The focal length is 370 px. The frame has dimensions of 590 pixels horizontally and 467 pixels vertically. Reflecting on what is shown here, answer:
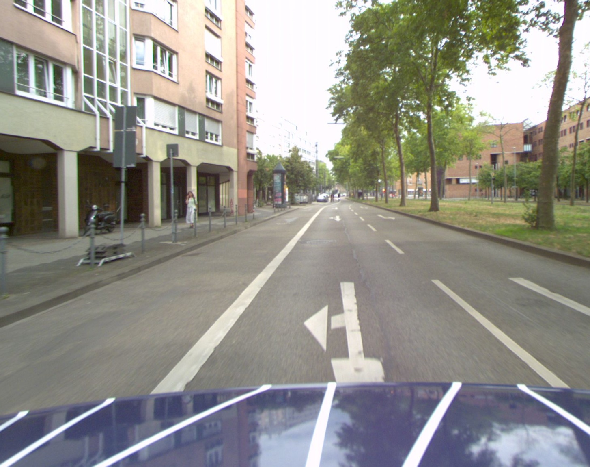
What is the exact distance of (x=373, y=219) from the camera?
72.3 feet

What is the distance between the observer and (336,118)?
31838mm

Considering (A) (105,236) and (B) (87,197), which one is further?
(B) (87,197)

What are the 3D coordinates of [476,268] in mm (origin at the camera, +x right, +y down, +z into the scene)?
(3905, 726, 7573)

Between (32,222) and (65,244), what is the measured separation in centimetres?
288

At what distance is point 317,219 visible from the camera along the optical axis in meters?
24.0

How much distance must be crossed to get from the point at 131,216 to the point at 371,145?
3127cm

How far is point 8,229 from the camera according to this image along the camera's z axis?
14.7m

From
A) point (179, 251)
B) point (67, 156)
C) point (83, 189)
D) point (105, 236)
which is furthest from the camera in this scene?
point (83, 189)

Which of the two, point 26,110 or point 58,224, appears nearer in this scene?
point 26,110

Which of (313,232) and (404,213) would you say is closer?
(313,232)

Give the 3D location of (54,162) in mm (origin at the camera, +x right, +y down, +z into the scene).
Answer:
(-9624, -2966, 15956)

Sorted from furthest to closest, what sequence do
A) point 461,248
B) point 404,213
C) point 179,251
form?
point 404,213
point 179,251
point 461,248

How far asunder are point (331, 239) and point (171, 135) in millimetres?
10493

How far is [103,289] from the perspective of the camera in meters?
7.42

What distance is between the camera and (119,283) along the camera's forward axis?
7.90 meters

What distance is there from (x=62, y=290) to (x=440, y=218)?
53.2 ft

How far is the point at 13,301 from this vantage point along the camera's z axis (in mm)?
6490

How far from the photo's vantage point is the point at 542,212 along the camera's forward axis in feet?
34.2

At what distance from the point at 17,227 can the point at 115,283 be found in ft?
31.9

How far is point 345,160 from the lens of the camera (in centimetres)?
7202

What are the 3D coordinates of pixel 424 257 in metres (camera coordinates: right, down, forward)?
(3.33, 0.60, 9.13)

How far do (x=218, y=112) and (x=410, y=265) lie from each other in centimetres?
1849
